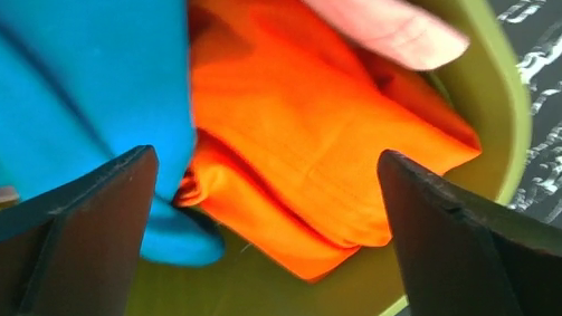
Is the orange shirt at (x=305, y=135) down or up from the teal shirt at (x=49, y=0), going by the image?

Down

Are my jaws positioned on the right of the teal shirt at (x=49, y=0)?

Yes

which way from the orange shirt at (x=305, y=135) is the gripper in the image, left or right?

Left

